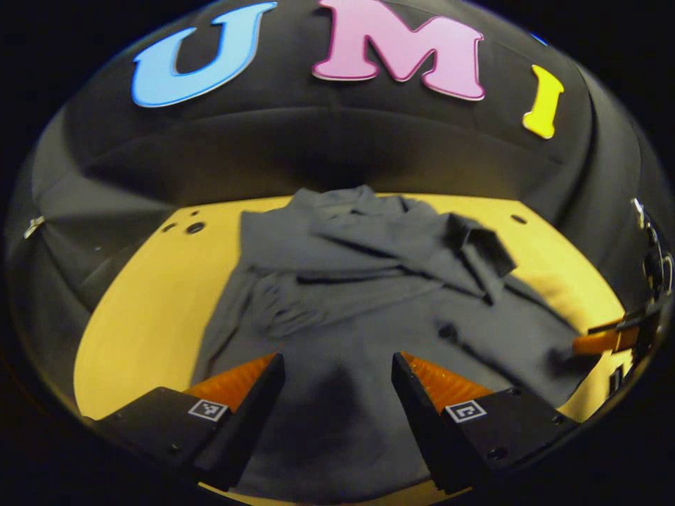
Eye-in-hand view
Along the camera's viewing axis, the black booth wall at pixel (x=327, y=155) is 45.3 cm out.
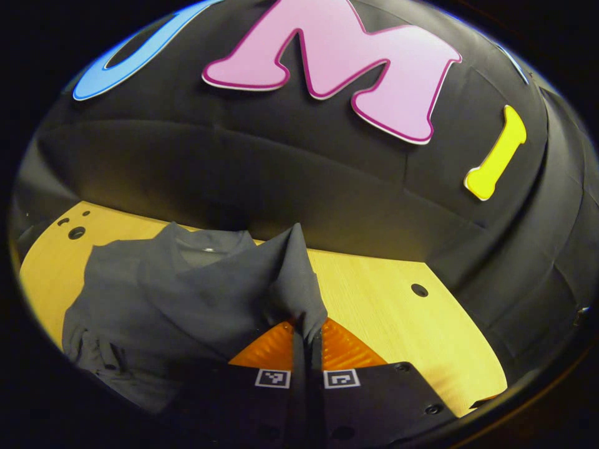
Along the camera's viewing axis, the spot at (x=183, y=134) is 23.2 cm out.
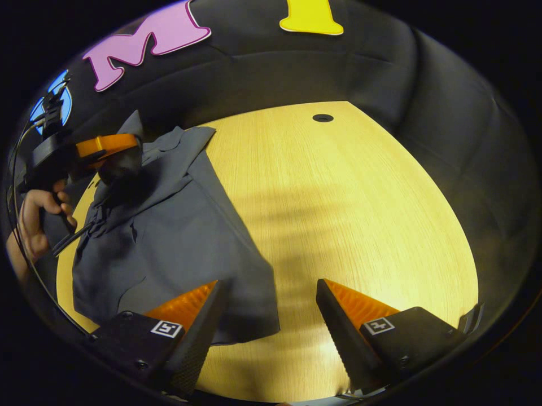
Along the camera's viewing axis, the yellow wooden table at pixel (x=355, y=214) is 23.1 cm out.
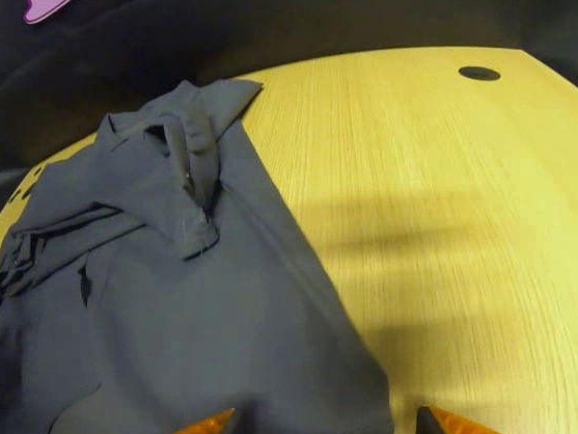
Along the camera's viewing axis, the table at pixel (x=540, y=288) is 15.3 cm out.
